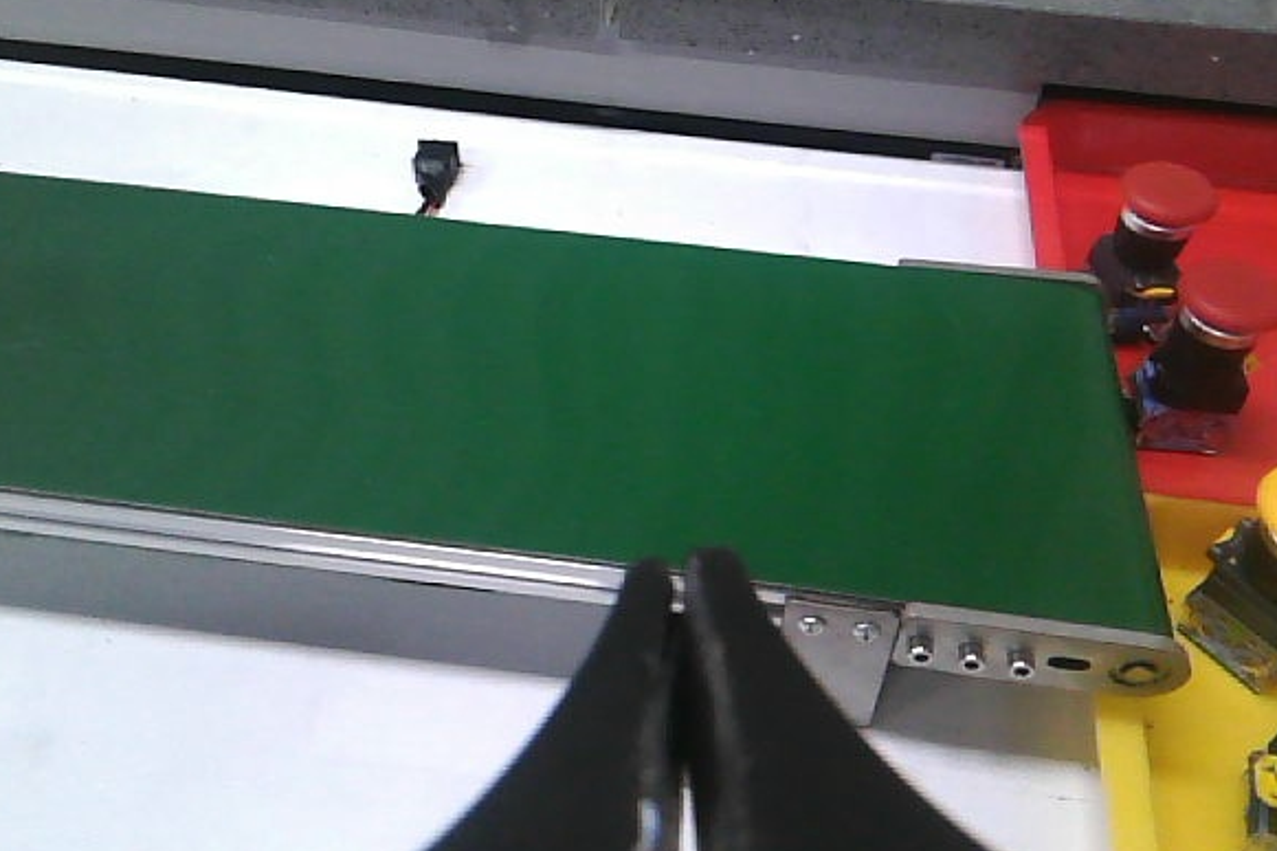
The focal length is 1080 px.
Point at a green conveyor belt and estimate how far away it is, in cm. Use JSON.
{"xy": [886, 432], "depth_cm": 35.5}
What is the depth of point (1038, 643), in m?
0.306
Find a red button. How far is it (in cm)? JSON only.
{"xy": [1166, 194], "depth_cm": 43.2}
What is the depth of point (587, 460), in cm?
34.5
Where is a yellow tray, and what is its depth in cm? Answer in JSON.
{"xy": [1174, 750], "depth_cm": 35.1}
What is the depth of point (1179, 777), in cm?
34.5
